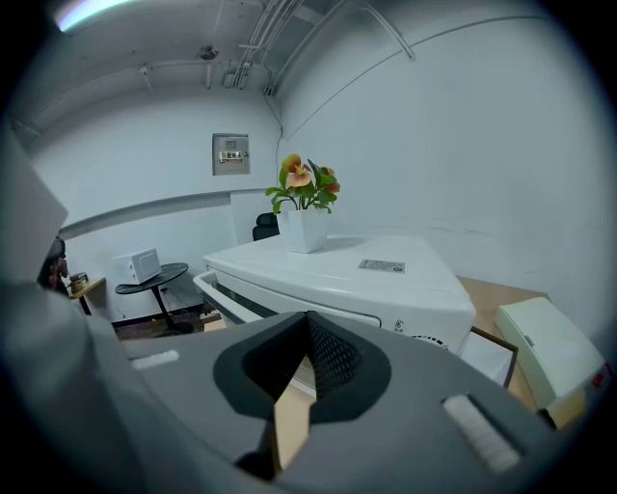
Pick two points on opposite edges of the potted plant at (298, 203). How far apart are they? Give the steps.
Real size: about 14.4 cm
Edges: (287, 248), (310, 161)
Size in the image = sqrt((310 - 287)^2 + (248 - 161)^2) = 90 px
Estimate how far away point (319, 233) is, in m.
0.229
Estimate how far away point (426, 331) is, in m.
0.080
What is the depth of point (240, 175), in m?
1.590
